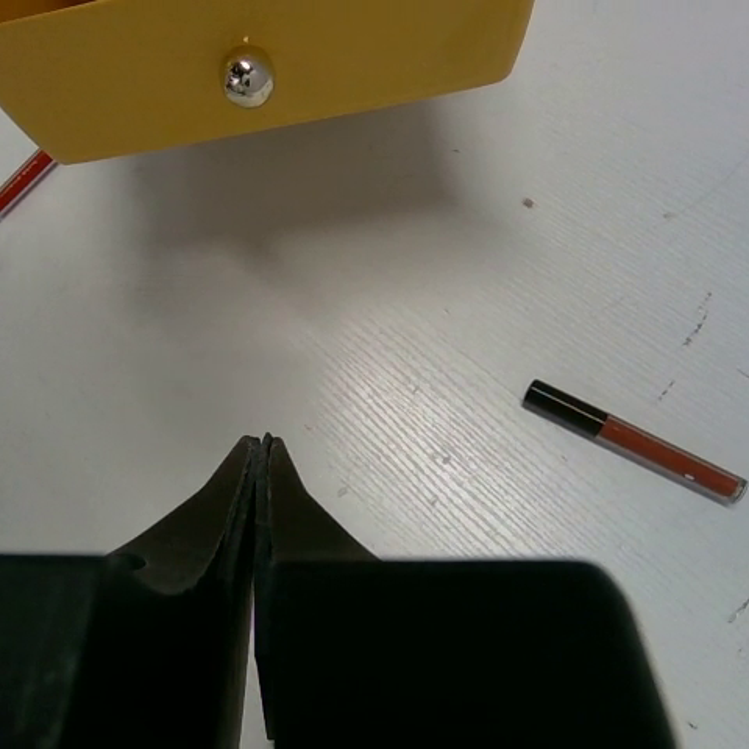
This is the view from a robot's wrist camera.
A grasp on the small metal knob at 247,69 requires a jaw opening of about 2 cm.
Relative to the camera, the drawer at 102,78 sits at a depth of 25 cm.
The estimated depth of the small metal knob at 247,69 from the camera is 24 cm.
